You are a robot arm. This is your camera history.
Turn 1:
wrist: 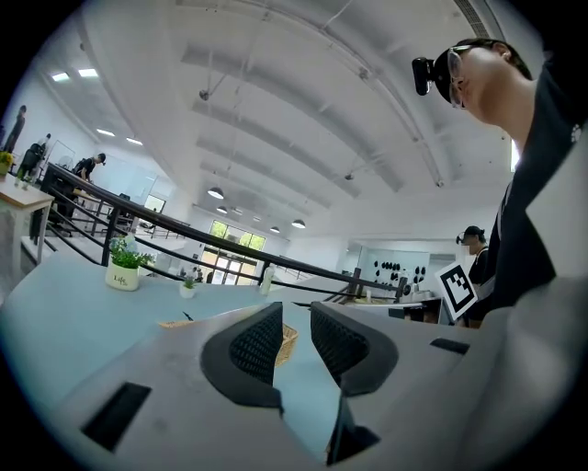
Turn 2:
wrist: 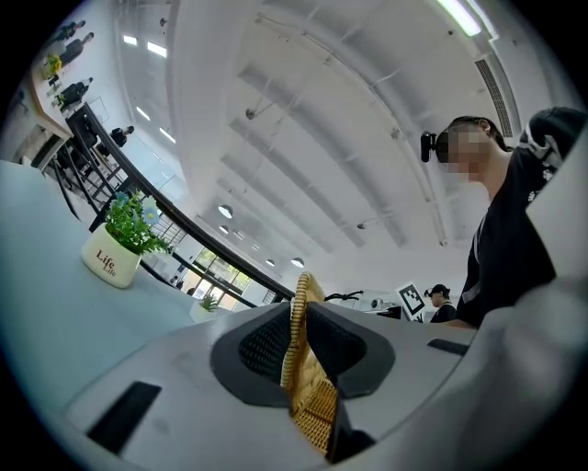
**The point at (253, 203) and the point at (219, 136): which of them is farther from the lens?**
the point at (253, 203)

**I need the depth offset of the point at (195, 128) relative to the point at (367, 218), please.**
-1.44 m

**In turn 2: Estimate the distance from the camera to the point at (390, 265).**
3.51 m

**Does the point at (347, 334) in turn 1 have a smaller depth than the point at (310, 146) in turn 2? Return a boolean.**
true

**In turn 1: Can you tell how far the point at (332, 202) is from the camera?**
5.37 m

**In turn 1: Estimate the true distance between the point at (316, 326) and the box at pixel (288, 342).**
0.29 m

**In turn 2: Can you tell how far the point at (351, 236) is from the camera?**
4.45 m

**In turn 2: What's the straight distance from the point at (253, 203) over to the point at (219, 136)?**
2.70 m

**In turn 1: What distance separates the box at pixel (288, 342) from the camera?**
0.30 m

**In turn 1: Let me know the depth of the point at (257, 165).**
4.35 m

